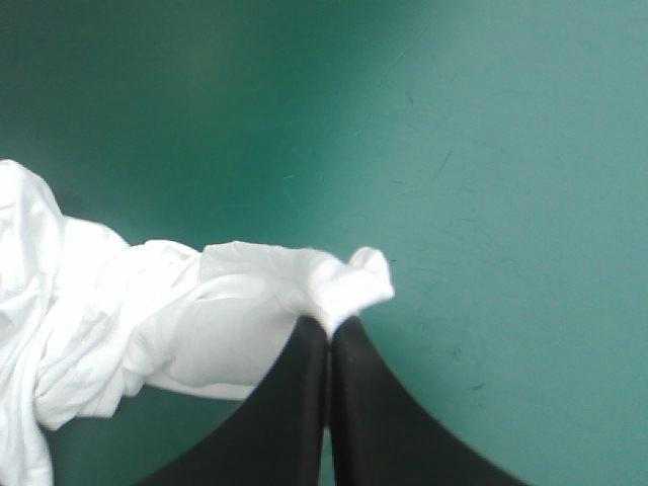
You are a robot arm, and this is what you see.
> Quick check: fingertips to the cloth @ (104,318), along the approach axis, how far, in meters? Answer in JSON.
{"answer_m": 0.156}
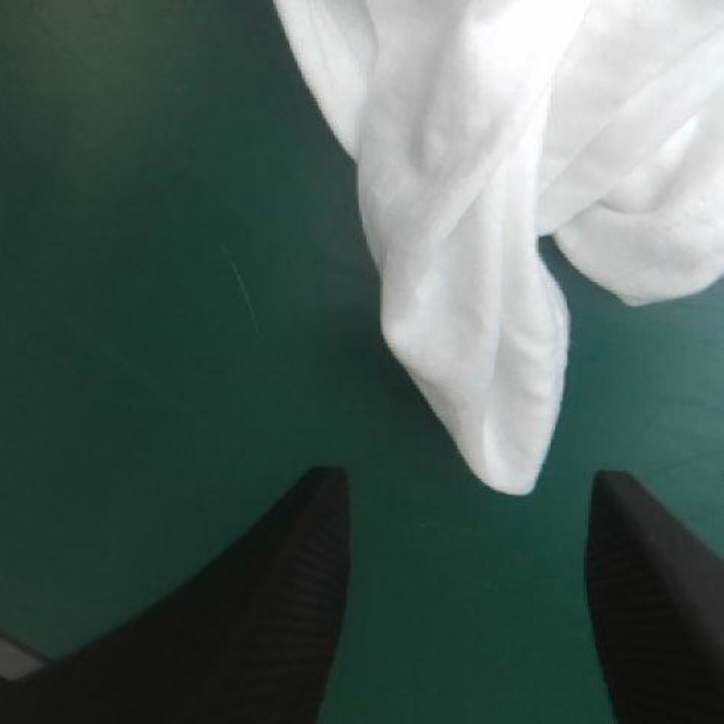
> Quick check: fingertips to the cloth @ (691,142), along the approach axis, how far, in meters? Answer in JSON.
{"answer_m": 0.065}
